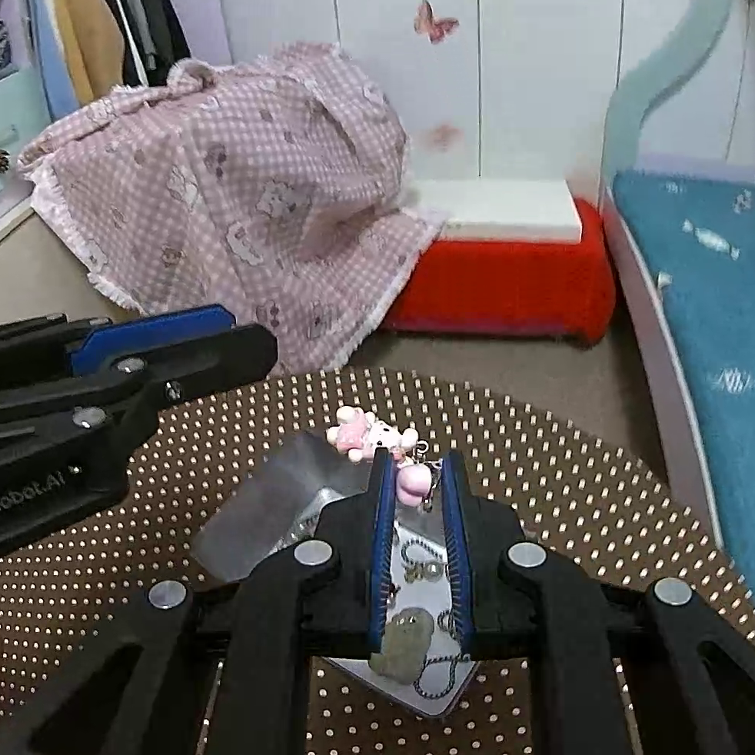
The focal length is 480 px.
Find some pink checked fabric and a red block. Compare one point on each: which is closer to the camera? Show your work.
Pink checked fabric: pixel (247, 186), depth ≈ 77.1 cm
Red block: pixel (469, 287), depth ≈ 123.2 cm
Compare the depths: 77.1 < 123.2
Answer: pink checked fabric
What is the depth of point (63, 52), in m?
0.69
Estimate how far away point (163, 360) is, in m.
0.11
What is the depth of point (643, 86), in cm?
107.5
